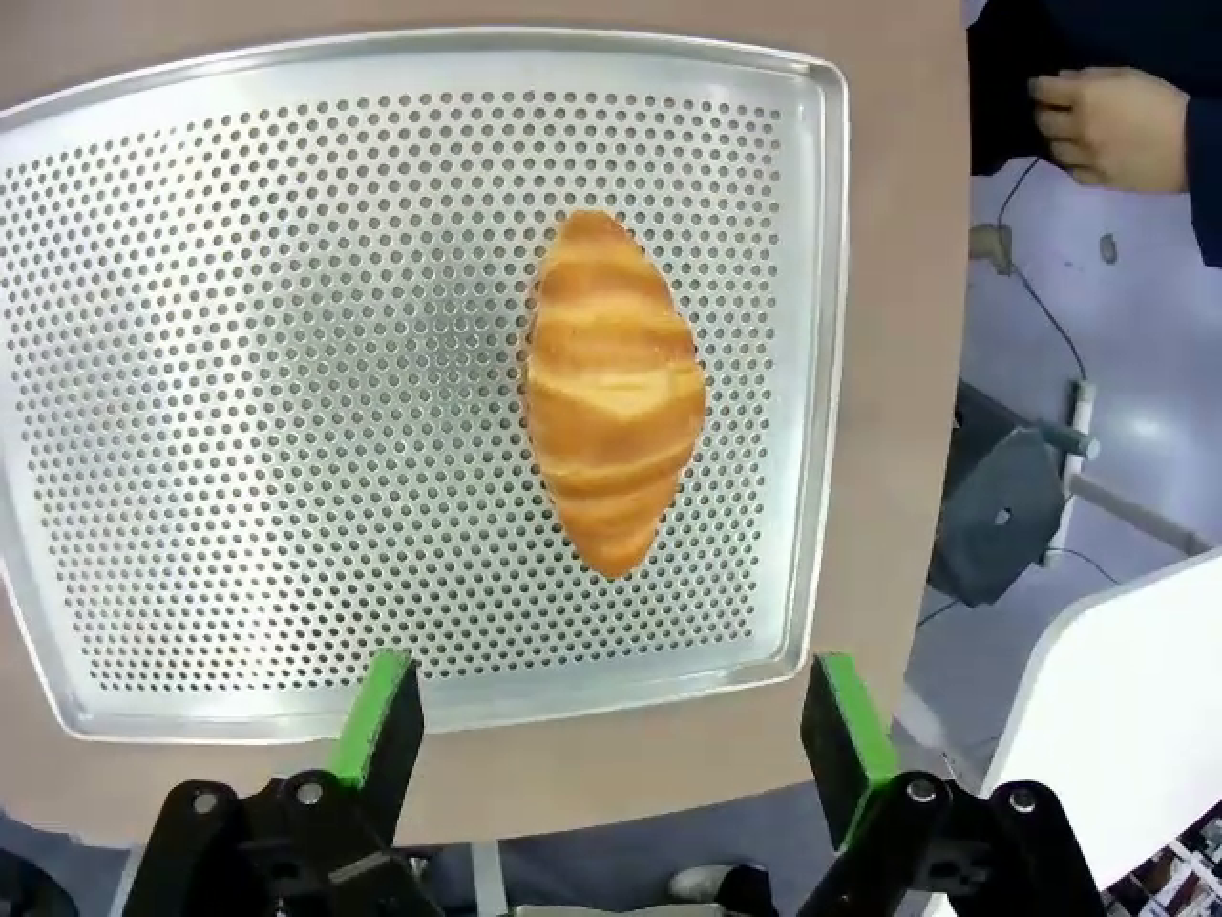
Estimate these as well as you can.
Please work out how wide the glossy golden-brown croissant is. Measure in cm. 6.7
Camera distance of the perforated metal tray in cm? 24.9
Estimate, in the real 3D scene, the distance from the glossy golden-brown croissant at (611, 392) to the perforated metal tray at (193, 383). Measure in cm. 17.4
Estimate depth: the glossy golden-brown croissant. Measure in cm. 23.8
